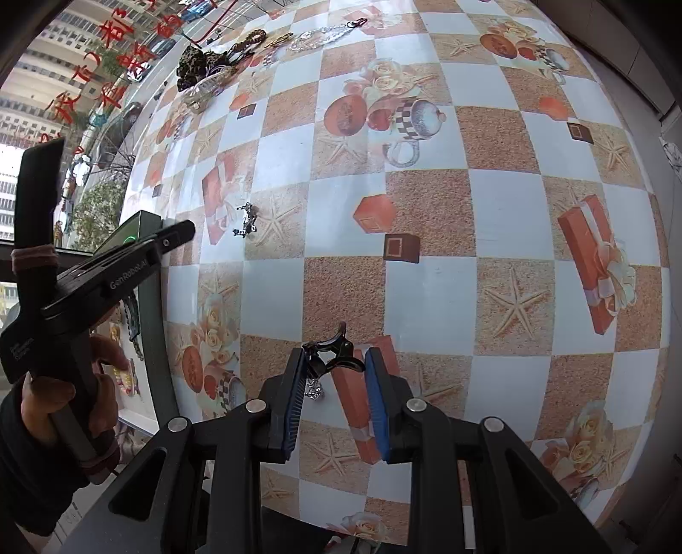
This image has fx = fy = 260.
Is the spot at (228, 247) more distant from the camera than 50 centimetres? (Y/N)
N
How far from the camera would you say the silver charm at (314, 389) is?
19.4 centimetres
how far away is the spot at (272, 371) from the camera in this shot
21.2 centimetres
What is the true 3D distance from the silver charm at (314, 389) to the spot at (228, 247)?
15.4 centimetres
